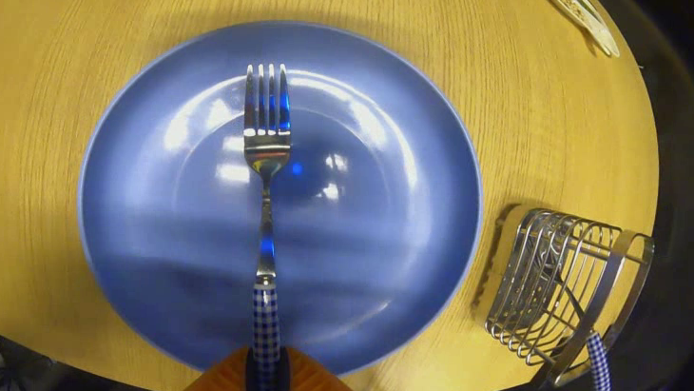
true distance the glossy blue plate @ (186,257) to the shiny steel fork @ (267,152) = 8.1 centimeters
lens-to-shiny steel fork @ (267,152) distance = 13.6 centimeters
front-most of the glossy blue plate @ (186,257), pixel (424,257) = the glossy blue plate @ (186,257)
